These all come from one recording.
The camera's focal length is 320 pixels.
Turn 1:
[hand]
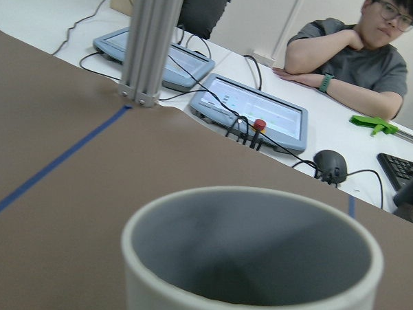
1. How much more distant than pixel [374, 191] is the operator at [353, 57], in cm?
about 43.7 cm
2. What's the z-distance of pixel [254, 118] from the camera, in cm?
about 78.2 cm
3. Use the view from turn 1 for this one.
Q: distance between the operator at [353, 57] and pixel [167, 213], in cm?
about 124.8 cm
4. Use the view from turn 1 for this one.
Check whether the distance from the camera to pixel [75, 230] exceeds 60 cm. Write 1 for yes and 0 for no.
0
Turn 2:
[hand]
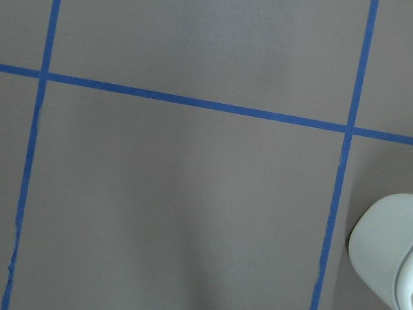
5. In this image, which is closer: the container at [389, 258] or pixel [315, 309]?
the container at [389, 258]
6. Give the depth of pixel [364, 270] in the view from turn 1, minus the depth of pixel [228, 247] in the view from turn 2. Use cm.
-29.8 cm
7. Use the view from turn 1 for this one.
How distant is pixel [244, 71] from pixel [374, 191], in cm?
about 55.2 cm
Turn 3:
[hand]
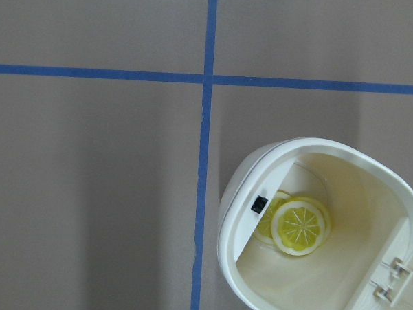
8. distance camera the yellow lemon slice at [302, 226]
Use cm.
about 33.7 cm
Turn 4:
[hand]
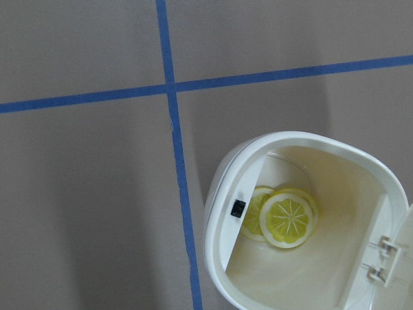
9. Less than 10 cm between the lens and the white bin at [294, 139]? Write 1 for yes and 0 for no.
0
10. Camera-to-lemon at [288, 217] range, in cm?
about 33.5 cm
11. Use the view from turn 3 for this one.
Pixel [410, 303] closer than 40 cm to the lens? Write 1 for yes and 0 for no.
1
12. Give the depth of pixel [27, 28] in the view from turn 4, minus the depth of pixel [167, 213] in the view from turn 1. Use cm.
20.2 cm
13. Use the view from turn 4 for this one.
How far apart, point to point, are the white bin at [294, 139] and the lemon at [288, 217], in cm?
about 14.9 cm
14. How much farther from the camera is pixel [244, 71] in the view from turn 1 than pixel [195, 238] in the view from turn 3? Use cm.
70.5 cm
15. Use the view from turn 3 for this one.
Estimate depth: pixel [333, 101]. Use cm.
about 34.8 cm
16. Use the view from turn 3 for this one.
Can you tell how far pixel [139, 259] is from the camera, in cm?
about 35.7 cm
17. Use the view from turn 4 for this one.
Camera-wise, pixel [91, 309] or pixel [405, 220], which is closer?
pixel [405, 220]
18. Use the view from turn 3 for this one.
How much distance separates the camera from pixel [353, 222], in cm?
about 31.8 cm
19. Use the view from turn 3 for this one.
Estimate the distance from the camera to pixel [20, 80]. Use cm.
about 35.1 cm
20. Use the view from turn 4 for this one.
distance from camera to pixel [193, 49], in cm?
about 34.2 cm
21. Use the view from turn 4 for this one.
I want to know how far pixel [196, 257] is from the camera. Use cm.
about 34.9 cm
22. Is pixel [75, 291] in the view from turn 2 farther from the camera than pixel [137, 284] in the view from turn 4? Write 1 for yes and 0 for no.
1
